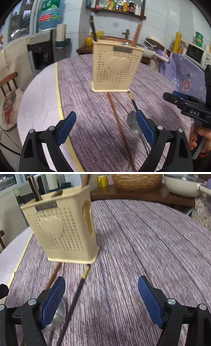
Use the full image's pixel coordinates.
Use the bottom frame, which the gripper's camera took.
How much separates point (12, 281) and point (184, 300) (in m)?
0.390

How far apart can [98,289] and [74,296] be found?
0.151 ft

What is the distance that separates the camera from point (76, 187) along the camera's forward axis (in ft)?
0.673

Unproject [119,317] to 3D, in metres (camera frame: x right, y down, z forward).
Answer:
(0.022, 0.089, 0.171)

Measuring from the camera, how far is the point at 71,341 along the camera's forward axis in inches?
5.80

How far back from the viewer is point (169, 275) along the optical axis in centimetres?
20.8

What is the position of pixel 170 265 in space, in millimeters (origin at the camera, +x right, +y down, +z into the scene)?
(135, 14, 225)

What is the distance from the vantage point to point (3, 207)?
63.5cm

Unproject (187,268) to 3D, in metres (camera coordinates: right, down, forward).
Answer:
(0.170, 0.022, 0.209)

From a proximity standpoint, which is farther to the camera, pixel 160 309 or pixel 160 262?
pixel 160 262

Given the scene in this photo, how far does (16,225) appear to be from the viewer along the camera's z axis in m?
0.801

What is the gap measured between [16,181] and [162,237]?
47.15 inches

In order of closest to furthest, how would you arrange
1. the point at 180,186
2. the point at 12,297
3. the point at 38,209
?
1. the point at 38,209
2. the point at 12,297
3. the point at 180,186

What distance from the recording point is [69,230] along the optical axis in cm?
20.7

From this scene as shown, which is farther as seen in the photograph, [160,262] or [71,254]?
[71,254]

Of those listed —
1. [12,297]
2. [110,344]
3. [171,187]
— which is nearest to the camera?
[110,344]

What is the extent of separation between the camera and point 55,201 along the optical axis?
165mm

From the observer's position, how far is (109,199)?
713mm

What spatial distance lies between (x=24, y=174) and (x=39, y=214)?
3.424 ft

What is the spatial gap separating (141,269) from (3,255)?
1.599 feet

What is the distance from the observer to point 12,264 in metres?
0.297

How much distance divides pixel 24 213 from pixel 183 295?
13.48 inches

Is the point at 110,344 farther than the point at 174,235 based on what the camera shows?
No
